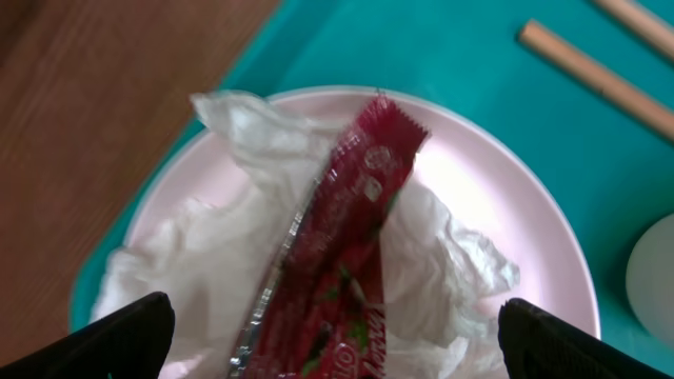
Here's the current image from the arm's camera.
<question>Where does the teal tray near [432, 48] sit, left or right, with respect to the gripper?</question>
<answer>Confirmed: right.</answer>
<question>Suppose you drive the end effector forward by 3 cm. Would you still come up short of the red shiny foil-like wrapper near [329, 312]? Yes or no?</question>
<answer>No.</answer>
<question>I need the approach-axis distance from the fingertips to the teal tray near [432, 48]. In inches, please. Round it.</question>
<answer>Still 4 in.</answer>
